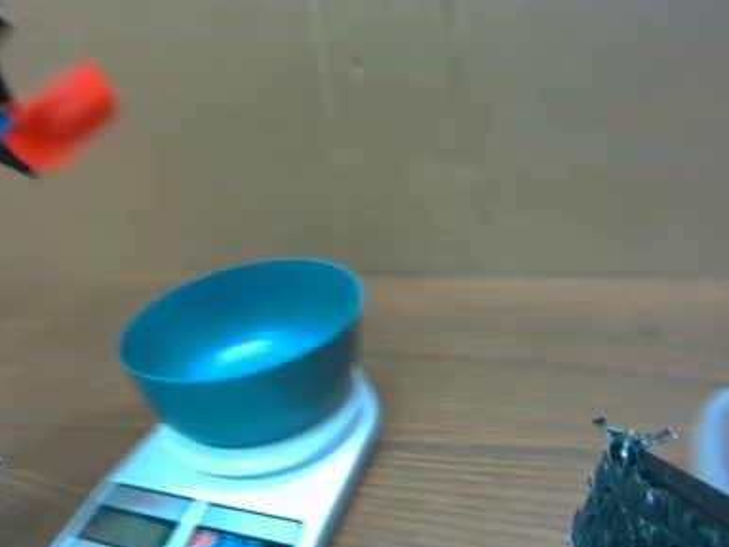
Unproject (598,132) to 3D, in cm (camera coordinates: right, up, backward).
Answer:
(20.4, 12.5, -56.2)

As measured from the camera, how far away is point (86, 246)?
0.851 m

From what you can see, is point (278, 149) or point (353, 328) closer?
point (353, 328)

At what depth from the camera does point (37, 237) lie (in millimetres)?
885

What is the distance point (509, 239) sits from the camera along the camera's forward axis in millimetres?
630

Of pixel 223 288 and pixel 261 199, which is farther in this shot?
pixel 261 199

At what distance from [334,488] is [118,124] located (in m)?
0.576

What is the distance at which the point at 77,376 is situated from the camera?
0.572m

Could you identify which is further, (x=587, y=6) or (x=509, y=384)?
(x=587, y=6)

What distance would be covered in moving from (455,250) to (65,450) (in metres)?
0.410

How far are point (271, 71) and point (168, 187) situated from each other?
215 mm

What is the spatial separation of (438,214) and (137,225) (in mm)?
410

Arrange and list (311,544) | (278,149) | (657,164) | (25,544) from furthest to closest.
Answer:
(278,149)
(657,164)
(25,544)
(311,544)

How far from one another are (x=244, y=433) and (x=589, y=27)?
432mm

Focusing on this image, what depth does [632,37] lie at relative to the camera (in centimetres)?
52.5

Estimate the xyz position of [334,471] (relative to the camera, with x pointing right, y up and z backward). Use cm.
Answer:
(-1.9, -11.7, -37.3)

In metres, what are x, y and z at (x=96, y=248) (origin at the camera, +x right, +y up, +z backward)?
(-0.384, 0.035, -0.846)

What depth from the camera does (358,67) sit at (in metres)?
0.614

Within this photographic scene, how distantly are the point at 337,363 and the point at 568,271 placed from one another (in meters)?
0.327

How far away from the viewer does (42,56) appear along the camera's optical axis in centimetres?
74.8

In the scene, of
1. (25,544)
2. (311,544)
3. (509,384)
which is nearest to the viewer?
(311,544)

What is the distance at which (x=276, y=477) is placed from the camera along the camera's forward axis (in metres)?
0.371

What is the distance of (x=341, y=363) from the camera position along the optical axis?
38.1cm
